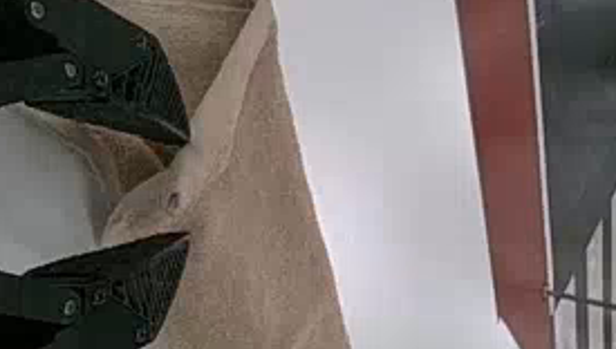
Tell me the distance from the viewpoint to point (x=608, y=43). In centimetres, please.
The depth of point (x=608, y=43) is 422cm.
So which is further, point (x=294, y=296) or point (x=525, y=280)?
Of the two, point (x=294, y=296) and point (x=525, y=280), the farther is point (x=525, y=280).
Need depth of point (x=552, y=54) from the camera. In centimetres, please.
The picture puts point (x=552, y=54) at a depth of 315cm.
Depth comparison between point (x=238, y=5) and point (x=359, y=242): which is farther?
From the camera's viewpoint, the farther of point (x=238, y=5) and point (x=359, y=242) is point (x=359, y=242).
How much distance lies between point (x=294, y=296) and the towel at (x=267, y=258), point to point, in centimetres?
The towel at (x=267, y=258) lies at a distance from point (x=294, y=296) of about 4cm.
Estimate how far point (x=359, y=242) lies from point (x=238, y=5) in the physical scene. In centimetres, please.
Between point (x=238, y=5) and point (x=359, y=242), the distance is 21cm.
